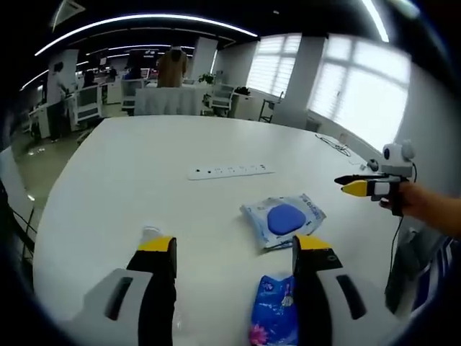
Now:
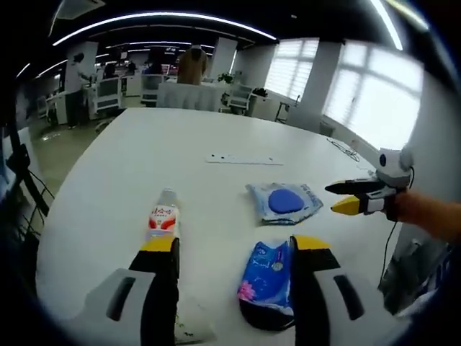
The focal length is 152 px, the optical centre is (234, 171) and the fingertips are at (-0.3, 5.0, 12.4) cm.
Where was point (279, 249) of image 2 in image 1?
[287, 281]
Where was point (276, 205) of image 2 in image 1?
[276, 225]
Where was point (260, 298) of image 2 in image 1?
[273, 341]
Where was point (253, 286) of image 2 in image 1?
[264, 329]
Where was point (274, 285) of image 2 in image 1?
[286, 324]
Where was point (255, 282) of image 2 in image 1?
[265, 323]
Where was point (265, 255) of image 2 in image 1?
[273, 290]
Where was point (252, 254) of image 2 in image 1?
[258, 291]
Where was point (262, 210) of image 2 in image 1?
[262, 235]
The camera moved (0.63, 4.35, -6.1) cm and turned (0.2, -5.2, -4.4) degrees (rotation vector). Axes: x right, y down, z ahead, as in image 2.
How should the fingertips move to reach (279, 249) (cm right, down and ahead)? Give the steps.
Match in image 1: (287, 281)
Lens distortion: too large to triangulate
Depth by eye ≈ 23.8 cm
Right of the camera ≈ 8.0 cm
Down from the camera ≈ 14.0 cm
Offset = (right, down, depth) - fingertips = (8.0, 14.0, 23.8) - (-0.3, 5.0, 12.4) = (8.3, 9.0, 11.4) cm
Between the fingers? no
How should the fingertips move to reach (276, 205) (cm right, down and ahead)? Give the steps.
Match in image 1: (276, 225)
Lens distortion: too large to triangulate
Depth by eye ≈ 35.7 cm
Right of the camera ≈ 10.2 cm
Down from the camera ≈ 8.3 cm
Offset = (right, down, depth) - fingertips = (10.2, 8.3, 35.7) - (-0.3, 5.0, 12.4) = (10.5, 3.3, 23.3) cm
Between the fingers? no
